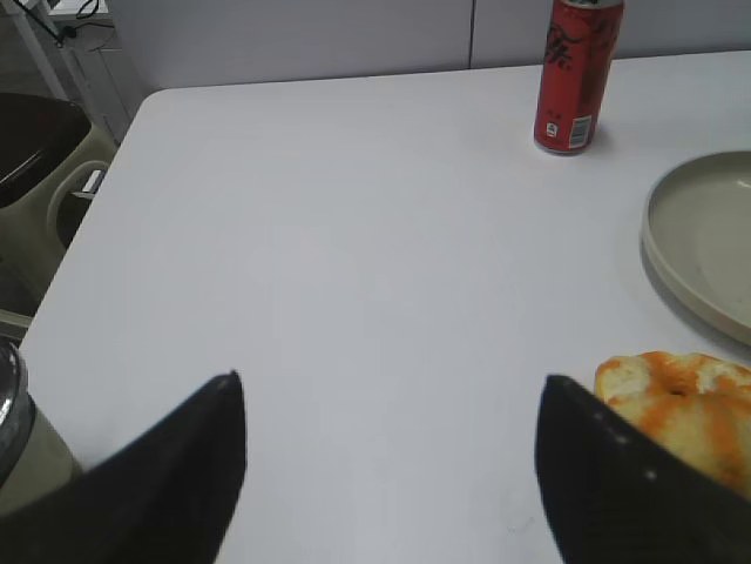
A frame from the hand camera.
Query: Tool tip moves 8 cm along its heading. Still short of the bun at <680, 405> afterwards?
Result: Yes.
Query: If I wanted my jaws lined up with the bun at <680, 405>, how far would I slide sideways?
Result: The off-center distance of the bun at <680, 405> from the gripper centerline is 14.8 cm right.
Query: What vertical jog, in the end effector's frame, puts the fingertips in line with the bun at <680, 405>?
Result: In the end effector's frame, the vertical correction needed to align with the bun at <680, 405> is 9.4 cm down.
